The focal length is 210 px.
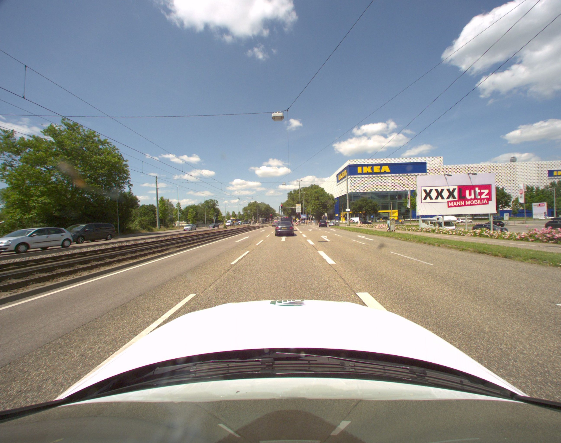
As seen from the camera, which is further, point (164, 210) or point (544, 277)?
point (164, 210)

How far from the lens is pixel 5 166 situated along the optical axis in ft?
78.9

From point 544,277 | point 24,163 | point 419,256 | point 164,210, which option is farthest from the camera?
point 164,210

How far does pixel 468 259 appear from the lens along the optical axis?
769 centimetres

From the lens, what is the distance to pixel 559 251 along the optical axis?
318 inches

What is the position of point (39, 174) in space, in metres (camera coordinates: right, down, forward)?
(-27.05, -5.01, 23.22)

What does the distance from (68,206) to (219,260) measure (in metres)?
29.5

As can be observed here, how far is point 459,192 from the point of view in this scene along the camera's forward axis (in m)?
22.1

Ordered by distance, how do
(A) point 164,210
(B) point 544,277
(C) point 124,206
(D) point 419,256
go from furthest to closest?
(A) point 164,210, (C) point 124,206, (D) point 419,256, (B) point 544,277

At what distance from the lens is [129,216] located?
36859mm

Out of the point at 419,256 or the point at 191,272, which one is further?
the point at 419,256

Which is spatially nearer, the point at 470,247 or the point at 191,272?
the point at 191,272

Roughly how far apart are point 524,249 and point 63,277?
16.5m

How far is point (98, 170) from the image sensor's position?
92.0 feet

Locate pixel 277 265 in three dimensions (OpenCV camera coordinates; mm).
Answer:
(-232, 1506, 7109)

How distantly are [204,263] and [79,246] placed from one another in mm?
13757

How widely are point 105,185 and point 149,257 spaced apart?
92.6ft

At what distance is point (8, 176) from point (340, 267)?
38560 millimetres

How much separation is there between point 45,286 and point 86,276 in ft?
2.94

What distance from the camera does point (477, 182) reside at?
72.3 feet

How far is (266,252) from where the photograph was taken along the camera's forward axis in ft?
32.1

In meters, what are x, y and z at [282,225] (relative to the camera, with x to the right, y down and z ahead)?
(-0.14, 0.52, 19.65)

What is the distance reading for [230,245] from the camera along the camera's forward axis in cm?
1331
